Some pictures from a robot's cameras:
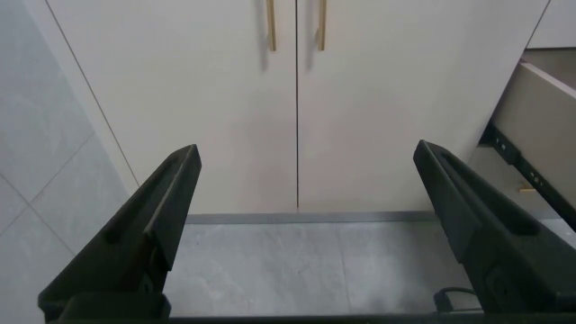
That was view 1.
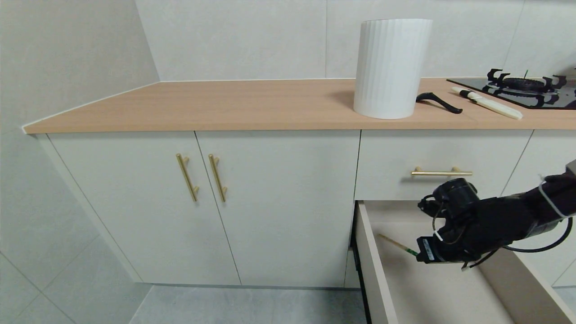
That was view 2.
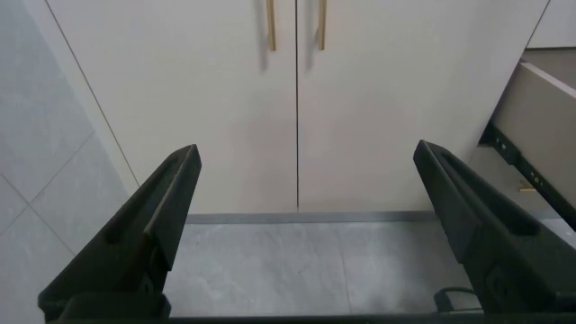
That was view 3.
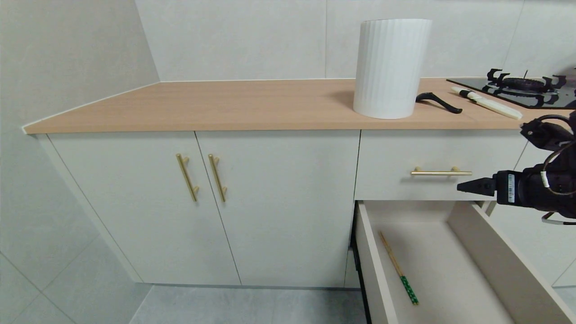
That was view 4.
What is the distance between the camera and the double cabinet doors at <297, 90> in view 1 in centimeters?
Approximately 56.3cm
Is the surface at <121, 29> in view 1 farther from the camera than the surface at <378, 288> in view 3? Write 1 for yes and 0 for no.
0
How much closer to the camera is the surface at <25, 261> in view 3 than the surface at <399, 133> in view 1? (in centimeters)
17.9cm
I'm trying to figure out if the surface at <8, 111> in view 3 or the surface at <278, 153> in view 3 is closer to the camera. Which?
The surface at <8, 111> in view 3
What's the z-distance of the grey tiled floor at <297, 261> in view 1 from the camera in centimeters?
Approximately 81.5cm
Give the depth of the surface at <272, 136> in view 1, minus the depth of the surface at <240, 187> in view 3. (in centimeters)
-9.9cm
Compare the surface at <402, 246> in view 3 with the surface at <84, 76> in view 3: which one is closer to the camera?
The surface at <84, 76> in view 3
